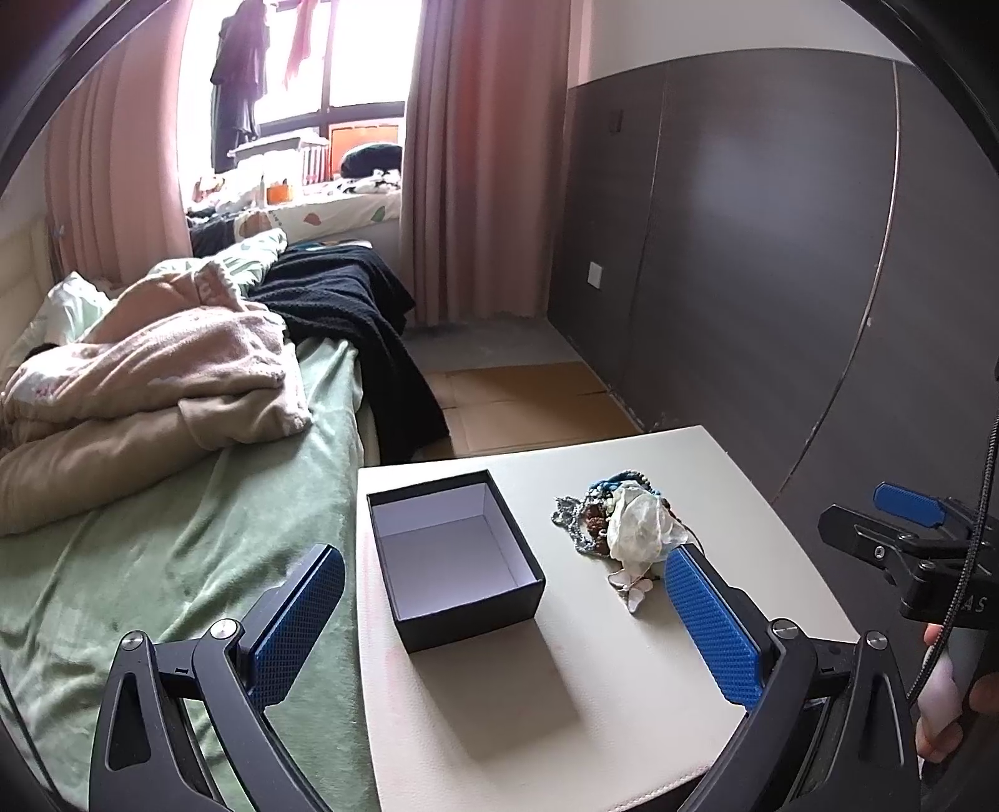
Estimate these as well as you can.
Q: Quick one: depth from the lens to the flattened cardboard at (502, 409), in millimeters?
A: 1245 mm
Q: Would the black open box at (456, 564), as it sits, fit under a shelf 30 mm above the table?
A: no
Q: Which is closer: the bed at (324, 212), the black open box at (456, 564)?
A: the black open box
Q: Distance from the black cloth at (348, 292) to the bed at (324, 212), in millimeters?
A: 900 mm
